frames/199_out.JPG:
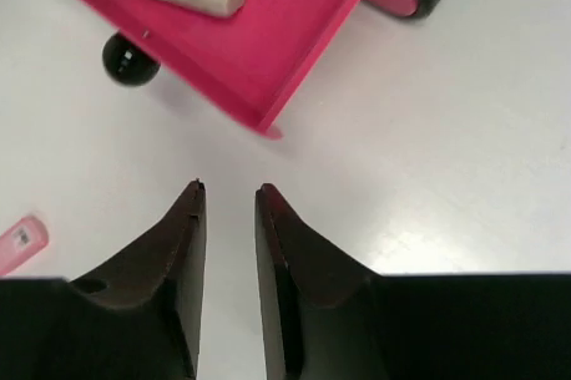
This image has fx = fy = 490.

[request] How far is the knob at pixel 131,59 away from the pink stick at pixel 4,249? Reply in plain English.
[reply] Straight-line distance, the knob at pixel 131,59 to the pink stick at pixel 4,249: 20.9 centimetres.
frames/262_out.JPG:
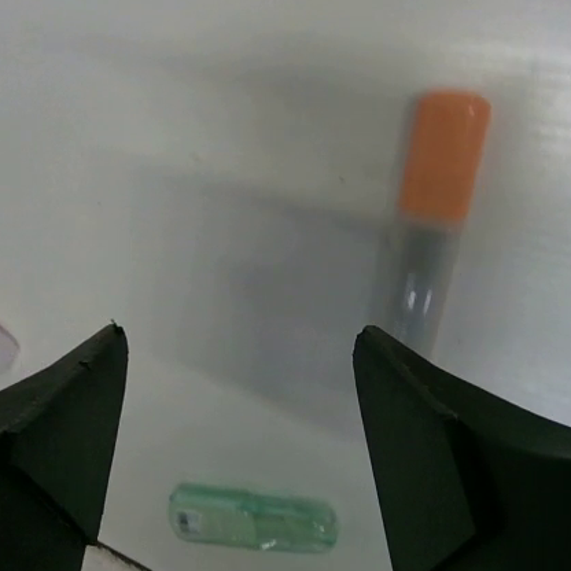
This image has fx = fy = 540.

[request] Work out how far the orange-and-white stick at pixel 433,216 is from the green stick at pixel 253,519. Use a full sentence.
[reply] A string stretched from the orange-and-white stick at pixel 433,216 to the green stick at pixel 253,519 would measure 16.3 centimetres.
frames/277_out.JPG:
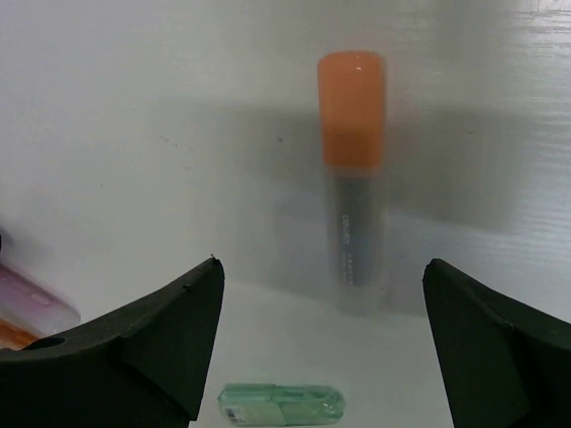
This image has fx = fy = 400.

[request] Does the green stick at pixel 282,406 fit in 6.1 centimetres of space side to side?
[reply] Yep.
